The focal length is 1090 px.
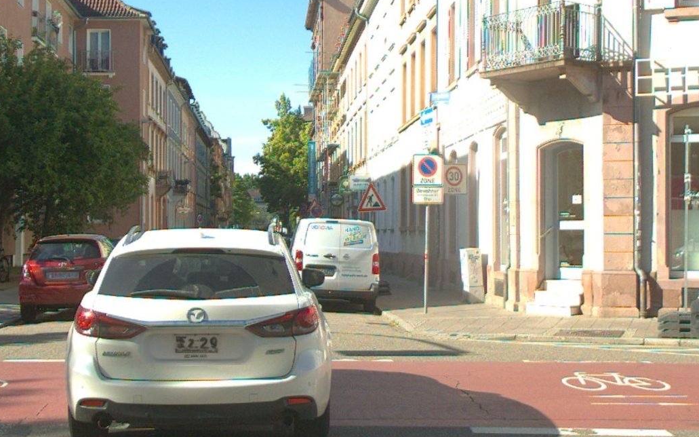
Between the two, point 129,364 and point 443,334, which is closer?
point 129,364

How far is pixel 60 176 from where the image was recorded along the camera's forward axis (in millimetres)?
32095

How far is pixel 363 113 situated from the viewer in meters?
53.8

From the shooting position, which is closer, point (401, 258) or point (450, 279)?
point (450, 279)

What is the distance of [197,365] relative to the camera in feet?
21.7

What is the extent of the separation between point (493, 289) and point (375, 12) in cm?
2604

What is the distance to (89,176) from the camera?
32436 millimetres

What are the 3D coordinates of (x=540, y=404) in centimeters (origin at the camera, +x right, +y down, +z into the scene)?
(163, 150, 938)

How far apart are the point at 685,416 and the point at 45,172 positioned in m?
25.9

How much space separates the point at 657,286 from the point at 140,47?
4361 centimetres

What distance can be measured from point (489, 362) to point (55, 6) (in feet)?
146

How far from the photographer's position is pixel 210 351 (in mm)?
6642

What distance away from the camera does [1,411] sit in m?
8.91

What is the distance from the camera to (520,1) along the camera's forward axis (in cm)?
2087

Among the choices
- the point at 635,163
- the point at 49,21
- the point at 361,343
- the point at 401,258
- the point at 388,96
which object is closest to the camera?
the point at 361,343

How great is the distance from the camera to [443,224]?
29652 mm

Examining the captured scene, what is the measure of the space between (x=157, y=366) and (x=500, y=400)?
3967mm

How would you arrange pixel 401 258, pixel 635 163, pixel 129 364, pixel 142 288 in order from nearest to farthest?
1. pixel 129 364
2. pixel 142 288
3. pixel 635 163
4. pixel 401 258

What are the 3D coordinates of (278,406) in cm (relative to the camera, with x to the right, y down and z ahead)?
(-43, 108, 662)

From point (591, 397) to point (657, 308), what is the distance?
32.4ft

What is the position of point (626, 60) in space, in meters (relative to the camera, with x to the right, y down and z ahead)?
(4.80, -2.61, 19.12)

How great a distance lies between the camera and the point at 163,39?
7131 cm

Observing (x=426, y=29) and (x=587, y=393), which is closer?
(x=587, y=393)
